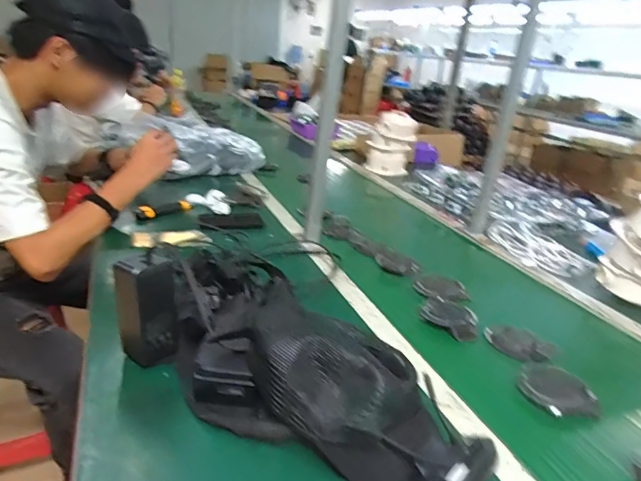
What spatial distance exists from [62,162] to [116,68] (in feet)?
1.017

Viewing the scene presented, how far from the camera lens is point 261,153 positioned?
57.45 inches

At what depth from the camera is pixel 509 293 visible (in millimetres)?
997

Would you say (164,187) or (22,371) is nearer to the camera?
(22,371)

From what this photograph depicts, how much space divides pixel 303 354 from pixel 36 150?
3.341 feet

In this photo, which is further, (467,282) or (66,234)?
(467,282)

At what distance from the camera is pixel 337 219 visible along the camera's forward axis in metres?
1.118

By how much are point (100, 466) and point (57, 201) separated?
1095 mm

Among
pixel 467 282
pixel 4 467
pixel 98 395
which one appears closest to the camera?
pixel 98 395

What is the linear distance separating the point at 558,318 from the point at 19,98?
1.327 meters

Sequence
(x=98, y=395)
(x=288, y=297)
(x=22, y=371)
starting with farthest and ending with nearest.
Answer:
1. (x=22, y=371)
2. (x=288, y=297)
3. (x=98, y=395)

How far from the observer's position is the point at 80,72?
1050 mm

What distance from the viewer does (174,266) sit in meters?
0.544

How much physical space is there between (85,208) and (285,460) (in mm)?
681

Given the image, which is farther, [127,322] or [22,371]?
[22,371]

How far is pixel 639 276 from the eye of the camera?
2.600 feet

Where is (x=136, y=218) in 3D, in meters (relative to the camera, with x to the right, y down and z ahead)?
(-0.412, -0.049, 1.008)

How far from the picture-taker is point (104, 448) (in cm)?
44.9

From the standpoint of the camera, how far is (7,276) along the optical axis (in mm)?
1124

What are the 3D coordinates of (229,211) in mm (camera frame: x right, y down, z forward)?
(-225, -71, 1106)

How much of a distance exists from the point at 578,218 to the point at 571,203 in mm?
74

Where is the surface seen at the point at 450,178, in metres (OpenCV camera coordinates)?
(0.377, -0.180, 1.304)

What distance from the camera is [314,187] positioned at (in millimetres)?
884
